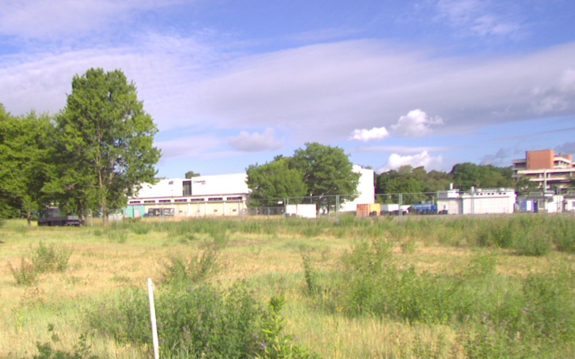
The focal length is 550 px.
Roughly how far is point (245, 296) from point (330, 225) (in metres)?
20.9

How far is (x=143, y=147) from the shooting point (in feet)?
117

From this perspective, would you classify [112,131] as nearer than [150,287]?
No

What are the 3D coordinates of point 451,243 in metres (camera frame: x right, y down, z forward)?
(5.11, 2.04, 18.59)

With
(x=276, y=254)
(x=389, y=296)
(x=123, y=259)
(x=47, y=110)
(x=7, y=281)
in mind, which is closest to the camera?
(x=389, y=296)

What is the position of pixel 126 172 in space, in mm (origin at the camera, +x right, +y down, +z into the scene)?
(-10645, -498, 34964)

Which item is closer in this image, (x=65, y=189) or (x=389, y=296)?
(x=389, y=296)

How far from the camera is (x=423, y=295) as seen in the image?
265 inches

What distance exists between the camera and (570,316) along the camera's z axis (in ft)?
19.2

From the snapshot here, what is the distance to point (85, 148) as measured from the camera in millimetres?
35297

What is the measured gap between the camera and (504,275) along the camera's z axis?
32.8ft

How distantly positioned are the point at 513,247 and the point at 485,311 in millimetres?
9515

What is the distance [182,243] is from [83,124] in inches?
844

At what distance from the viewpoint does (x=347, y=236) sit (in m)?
24.5

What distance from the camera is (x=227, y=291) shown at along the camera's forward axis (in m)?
8.61

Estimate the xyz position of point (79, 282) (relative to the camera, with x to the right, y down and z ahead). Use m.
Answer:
(-3.97, 1.90, 9.86)

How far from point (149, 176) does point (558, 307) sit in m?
33.1

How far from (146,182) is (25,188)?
12066 millimetres

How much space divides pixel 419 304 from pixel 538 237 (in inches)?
348

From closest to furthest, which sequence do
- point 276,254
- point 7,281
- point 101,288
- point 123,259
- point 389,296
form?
1. point 389,296
2. point 101,288
3. point 7,281
4. point 123,259
5. point 276,254

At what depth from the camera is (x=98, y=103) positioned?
3516cm

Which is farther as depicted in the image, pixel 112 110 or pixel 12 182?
pixel 12 182

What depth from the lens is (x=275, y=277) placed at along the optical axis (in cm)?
1000
